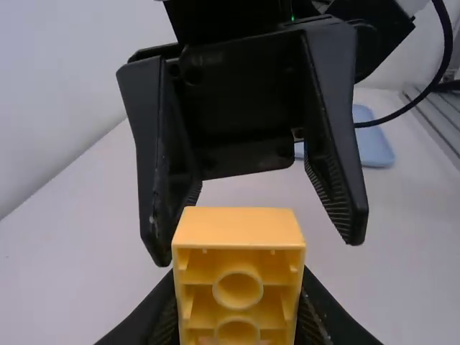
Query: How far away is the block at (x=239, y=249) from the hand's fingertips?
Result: 3.3 centimetres
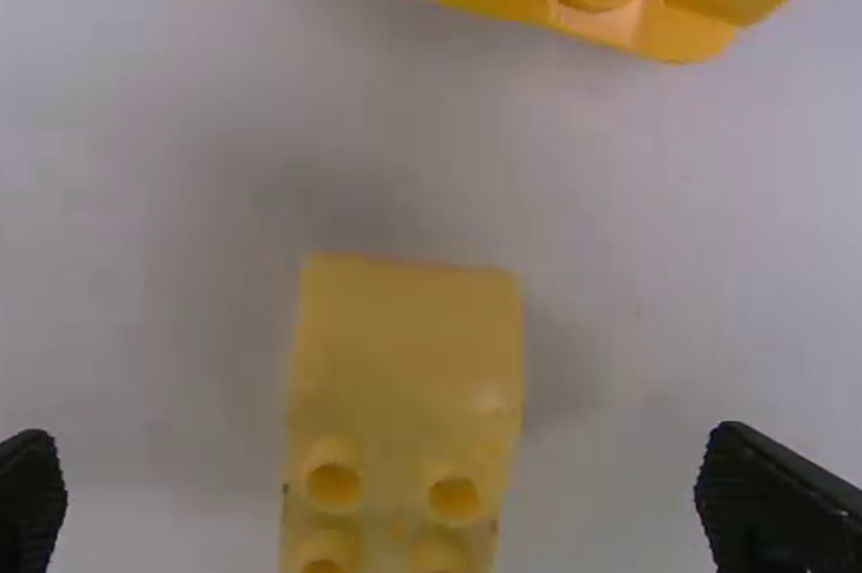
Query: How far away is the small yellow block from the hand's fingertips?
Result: 1.3 centimetres
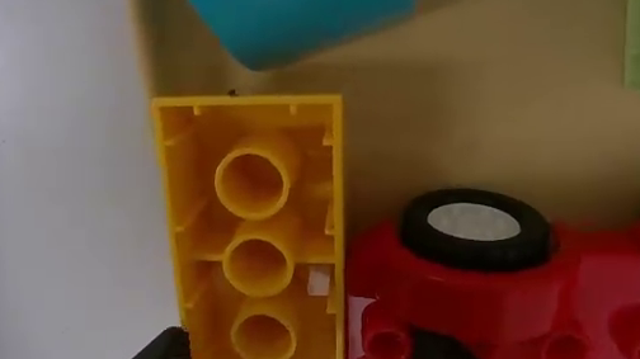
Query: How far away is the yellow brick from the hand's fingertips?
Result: 3.4 centimetres
